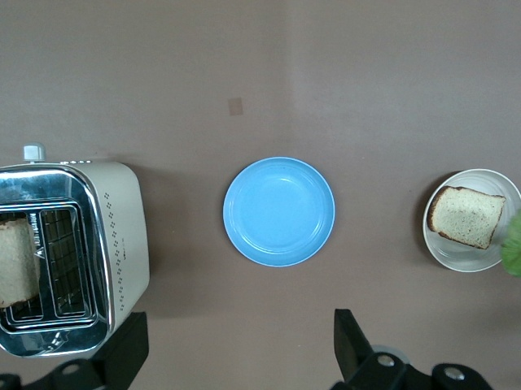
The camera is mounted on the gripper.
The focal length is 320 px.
Q1. Provide the 3D position vector of the toaster in the camera's frame, axes x right, y down, z forward, in mm.
A1. [-199, 64, 429]

